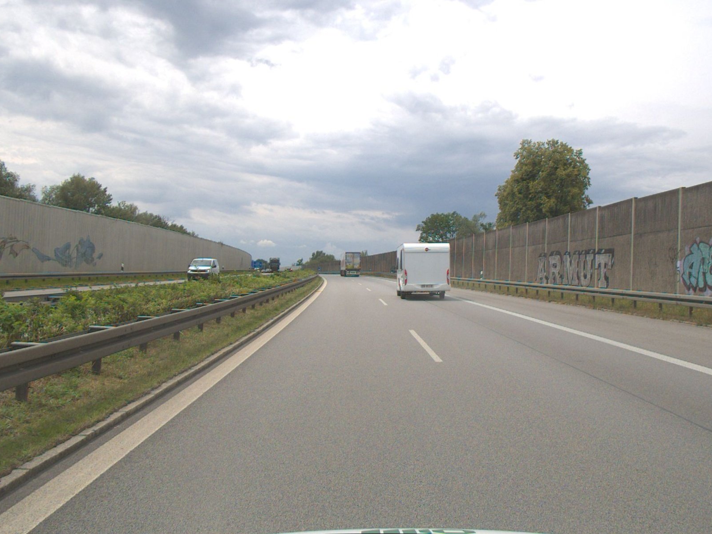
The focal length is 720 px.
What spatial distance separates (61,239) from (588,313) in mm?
34481

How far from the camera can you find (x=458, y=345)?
1404 cm

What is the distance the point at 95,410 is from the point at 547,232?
36.9 m

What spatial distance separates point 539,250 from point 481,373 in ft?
111

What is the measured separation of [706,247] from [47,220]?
36382mm

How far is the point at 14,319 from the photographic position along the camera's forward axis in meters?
8.33

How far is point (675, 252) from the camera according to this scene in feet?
84.7

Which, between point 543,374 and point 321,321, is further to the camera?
point 321,321

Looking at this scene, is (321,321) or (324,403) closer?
(324,403)

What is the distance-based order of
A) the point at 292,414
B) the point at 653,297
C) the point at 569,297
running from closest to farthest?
the point at 292,414 → the point at 653,297 → the point at 569,297

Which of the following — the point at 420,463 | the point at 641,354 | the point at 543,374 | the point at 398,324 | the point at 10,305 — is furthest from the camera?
the point at 398,324

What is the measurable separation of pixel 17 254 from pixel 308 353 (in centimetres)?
3230

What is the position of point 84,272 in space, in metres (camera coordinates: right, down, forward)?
(-18.45, 0.34, 49.50)

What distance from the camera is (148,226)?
6432cm

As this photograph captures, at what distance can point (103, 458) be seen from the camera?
5863 millimetres

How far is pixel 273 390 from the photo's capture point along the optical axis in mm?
9108

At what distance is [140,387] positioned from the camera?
848cm

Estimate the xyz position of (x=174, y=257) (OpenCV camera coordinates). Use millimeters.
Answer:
(-18821, -944, 75230)

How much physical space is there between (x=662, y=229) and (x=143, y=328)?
22597mm

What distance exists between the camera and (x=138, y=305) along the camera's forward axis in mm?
11633

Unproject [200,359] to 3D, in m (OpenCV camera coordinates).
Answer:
(-2.37, 1.35, 11.05)

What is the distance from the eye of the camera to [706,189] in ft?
77.8

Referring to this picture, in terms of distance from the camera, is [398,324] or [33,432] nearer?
[33,432]
